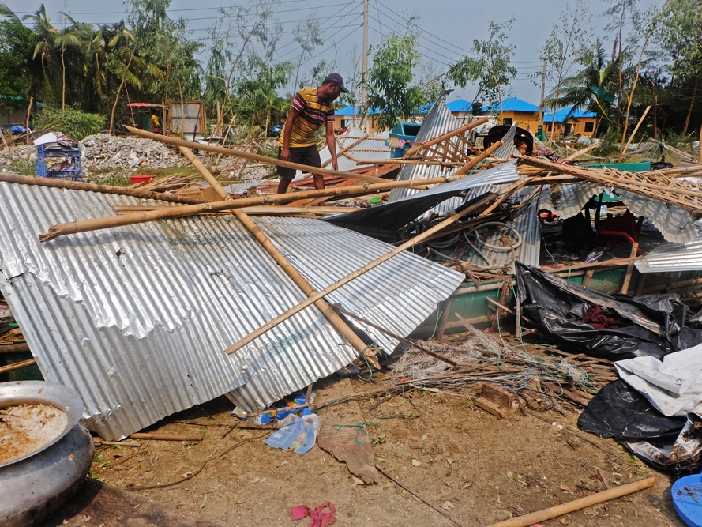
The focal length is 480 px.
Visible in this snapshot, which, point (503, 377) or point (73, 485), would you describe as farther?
point (503, 377)

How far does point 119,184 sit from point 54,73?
1991cm

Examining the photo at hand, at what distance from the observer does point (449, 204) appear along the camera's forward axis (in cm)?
704

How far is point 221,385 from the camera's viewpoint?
12.3ft

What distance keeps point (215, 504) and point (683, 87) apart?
26.8 meters

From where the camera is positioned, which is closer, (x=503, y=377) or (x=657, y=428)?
(x=657, y=428)

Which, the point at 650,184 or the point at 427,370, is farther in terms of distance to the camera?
the point at 650,184

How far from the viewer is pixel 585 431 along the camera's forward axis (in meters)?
3.96

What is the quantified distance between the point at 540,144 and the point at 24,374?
11.5m

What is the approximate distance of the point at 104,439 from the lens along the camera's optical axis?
11.5ft

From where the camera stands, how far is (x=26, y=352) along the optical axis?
3.73 m

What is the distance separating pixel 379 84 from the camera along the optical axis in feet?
46.5

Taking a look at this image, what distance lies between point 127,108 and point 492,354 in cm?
3030

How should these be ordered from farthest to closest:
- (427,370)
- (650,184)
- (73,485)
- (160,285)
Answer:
1. (650,184)
2. (427,370)
3. (160,285)
4. (73,485)

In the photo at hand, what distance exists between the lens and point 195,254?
169 inches

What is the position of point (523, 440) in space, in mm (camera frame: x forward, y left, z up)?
(3849, -1385, -1422)

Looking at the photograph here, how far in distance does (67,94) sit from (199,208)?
101 ft

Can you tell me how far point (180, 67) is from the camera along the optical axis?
77.9ft

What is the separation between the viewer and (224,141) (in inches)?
697

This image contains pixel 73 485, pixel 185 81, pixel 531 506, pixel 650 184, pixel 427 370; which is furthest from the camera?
pixel 185 81

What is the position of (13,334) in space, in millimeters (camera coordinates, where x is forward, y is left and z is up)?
(4010, 2827, -596)

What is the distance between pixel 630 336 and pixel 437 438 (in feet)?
8.05

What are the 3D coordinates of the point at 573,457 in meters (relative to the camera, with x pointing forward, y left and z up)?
(3.66, -1.70, -1.48)
